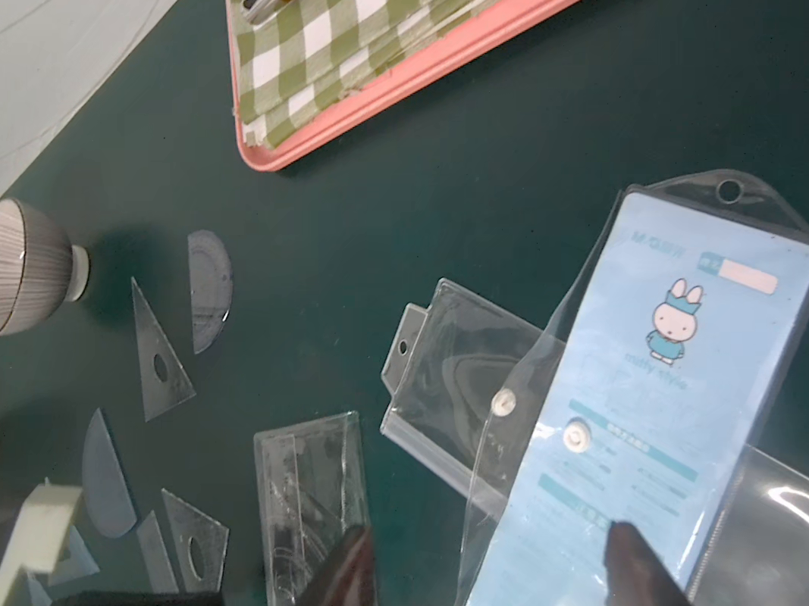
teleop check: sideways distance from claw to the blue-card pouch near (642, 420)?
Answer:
It comes to 67 millimetres right.
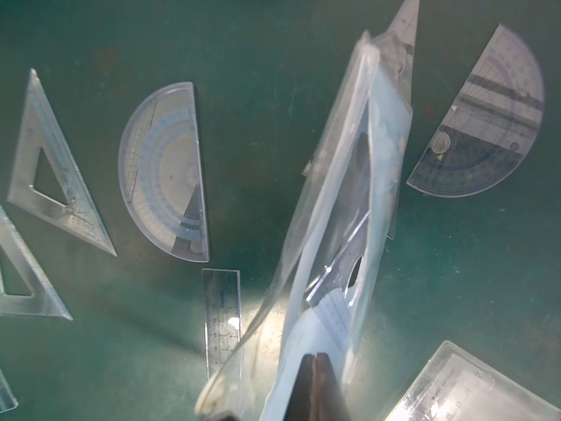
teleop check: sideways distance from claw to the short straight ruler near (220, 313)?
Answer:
It comes to 65 millimetres left.
